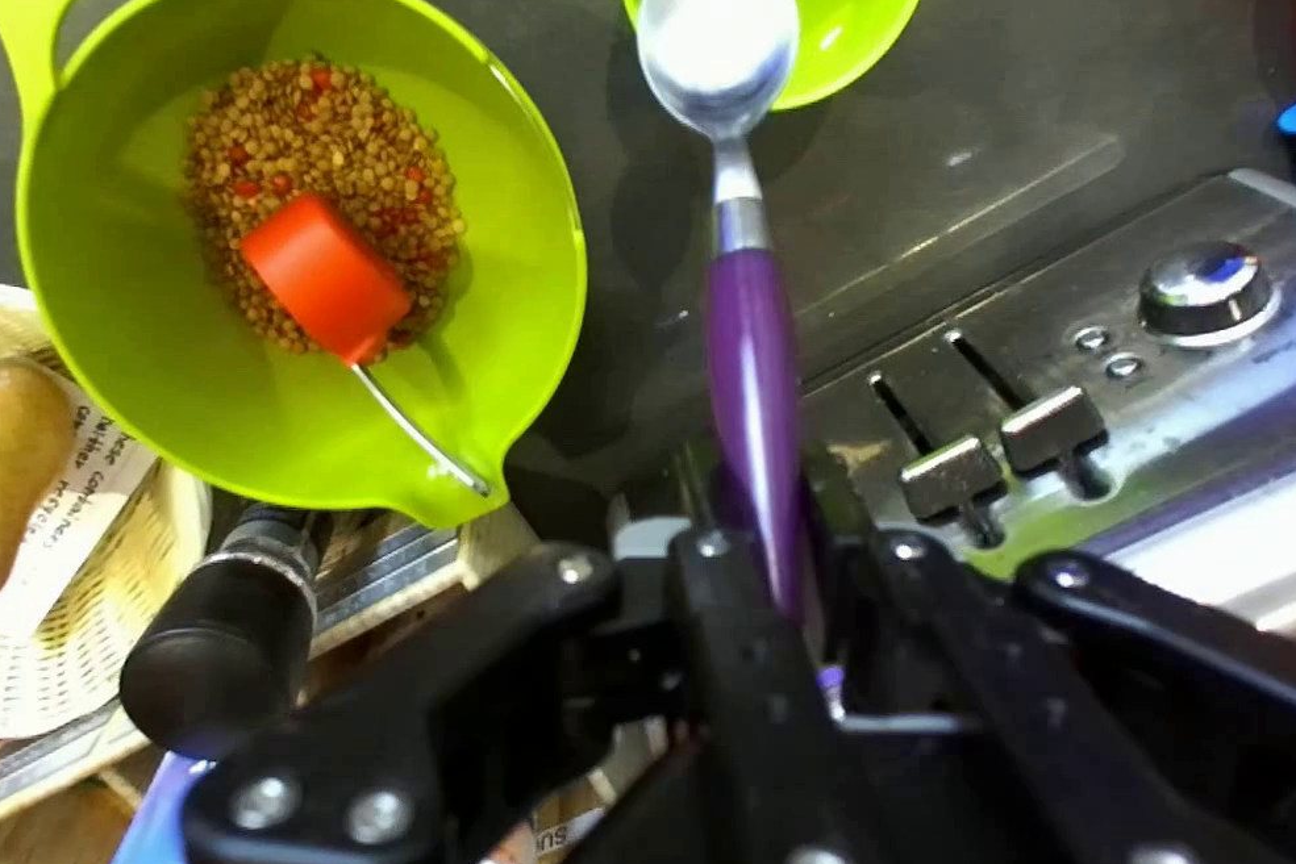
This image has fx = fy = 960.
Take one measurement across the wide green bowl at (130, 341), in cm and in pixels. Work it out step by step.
Actual size ≈ 18.3 cm
Edge pixels: (17, 231), (582, 231)
Apparent size = 582 - 17 = 565 px
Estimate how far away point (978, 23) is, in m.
0.373
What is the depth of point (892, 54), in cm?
37.7
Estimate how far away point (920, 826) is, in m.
0.083
